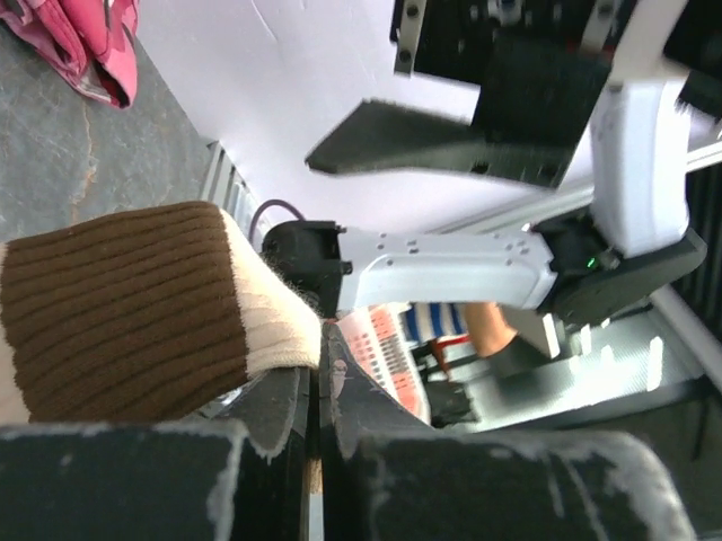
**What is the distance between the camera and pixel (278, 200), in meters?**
Depth: 0.752 m.

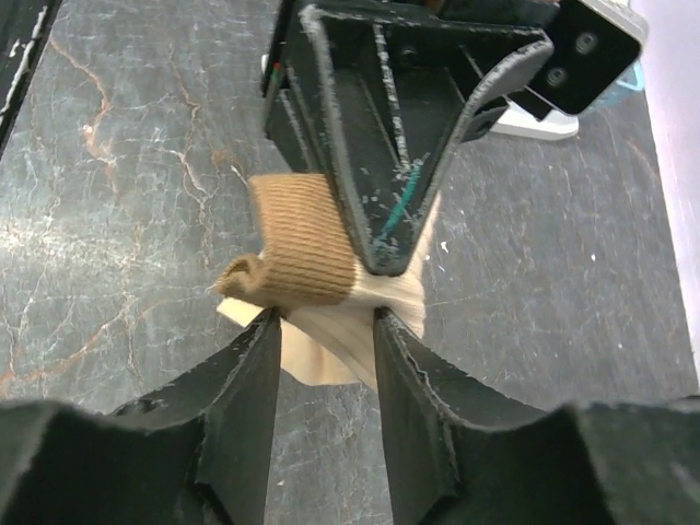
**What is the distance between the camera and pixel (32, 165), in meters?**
Depth: 0.306 m.

